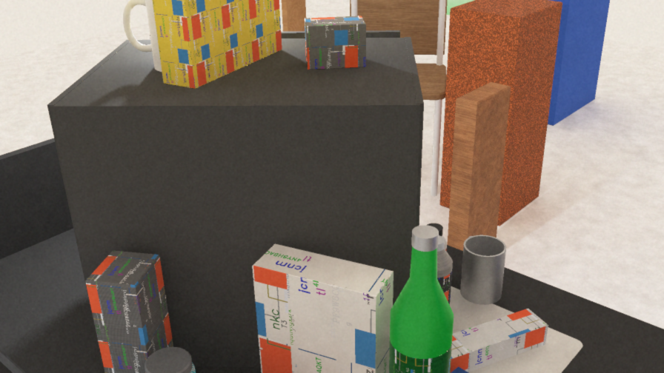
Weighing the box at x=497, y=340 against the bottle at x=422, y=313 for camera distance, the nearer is the bottle.
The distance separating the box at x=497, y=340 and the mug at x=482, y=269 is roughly 14.5cm.
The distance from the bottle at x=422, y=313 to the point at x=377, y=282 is 7.1cm.
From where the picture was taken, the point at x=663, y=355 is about 104.2cm away.
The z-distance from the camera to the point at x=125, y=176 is 90.6cm.
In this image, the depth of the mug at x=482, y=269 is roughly 113.4cm.
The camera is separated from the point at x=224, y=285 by 97.5cm.
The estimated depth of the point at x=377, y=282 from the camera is 84.8cm.
